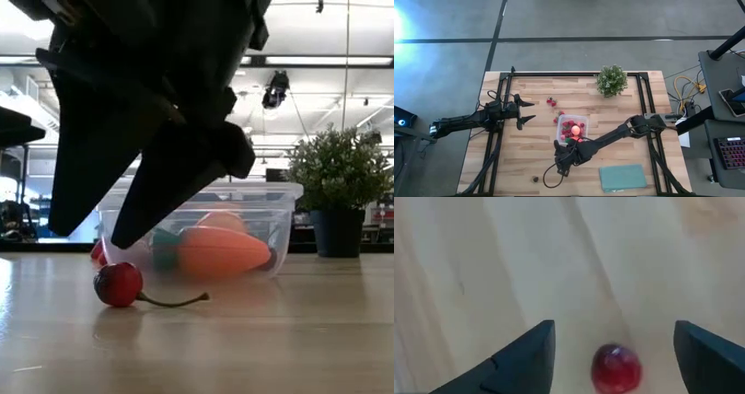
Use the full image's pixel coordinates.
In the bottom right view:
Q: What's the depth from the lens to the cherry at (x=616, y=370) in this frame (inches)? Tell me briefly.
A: Around 4.7 inches.
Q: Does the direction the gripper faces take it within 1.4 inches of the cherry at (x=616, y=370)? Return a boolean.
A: True
